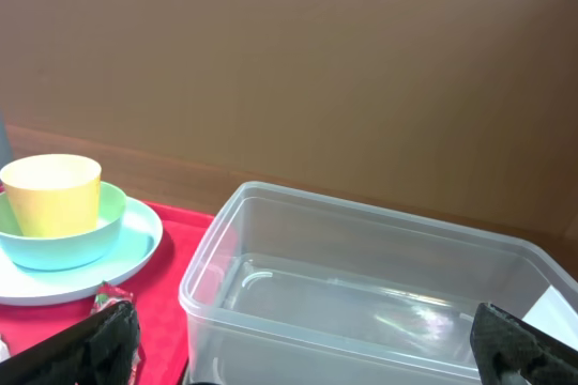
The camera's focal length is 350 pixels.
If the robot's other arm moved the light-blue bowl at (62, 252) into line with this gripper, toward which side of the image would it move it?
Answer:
Right.
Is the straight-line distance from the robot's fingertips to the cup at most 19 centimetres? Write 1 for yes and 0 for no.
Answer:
0
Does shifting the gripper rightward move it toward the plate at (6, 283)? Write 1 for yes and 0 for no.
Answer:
0
